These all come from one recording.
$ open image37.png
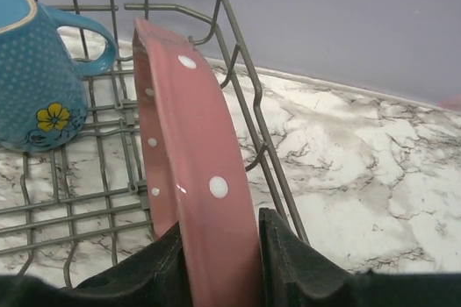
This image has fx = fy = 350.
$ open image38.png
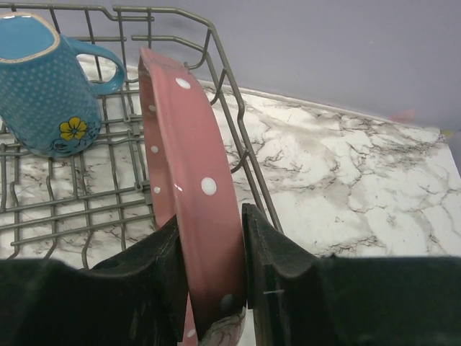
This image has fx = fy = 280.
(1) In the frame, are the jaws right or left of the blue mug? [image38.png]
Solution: right
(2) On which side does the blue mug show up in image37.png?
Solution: left
